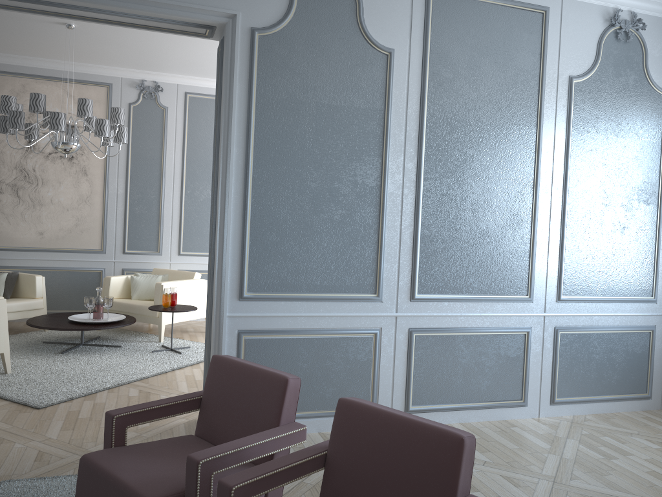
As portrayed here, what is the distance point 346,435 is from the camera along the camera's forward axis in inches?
68.1

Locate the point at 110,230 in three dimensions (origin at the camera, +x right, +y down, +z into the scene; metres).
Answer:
(-2.40, -0.09, 6.25)

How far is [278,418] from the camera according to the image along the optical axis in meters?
1.97

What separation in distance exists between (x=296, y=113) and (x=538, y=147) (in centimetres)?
156

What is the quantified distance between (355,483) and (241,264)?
1.59m

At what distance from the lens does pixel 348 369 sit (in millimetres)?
3255

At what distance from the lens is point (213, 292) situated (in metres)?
3.09

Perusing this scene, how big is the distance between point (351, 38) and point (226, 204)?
1159mm

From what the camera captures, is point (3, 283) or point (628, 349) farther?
point (3, 283)

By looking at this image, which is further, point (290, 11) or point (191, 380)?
point (191, 380)

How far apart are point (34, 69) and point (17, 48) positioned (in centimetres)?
37

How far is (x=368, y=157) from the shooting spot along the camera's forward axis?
3.25m

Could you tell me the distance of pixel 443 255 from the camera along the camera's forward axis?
134 inches

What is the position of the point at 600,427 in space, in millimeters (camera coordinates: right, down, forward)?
(1658, 1163, 3530)

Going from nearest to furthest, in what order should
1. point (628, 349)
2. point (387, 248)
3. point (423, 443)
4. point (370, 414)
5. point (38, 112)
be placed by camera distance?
1. point (423, 443)
2. point (370, 414)
3. point (387, 248)
4. point (628, 349)
5. point (38, 112)

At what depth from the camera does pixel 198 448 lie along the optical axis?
6.78ft

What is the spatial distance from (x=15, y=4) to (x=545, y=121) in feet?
9.99

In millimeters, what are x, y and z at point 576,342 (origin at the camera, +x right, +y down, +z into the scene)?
(1600, 677, 3728)

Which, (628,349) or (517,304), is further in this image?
(628,349)

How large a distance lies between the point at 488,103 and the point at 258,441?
2497 mm

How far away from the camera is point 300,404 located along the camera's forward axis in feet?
10.4

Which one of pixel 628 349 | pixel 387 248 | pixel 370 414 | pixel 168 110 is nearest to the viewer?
pixel 370 414

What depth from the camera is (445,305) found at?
343cm
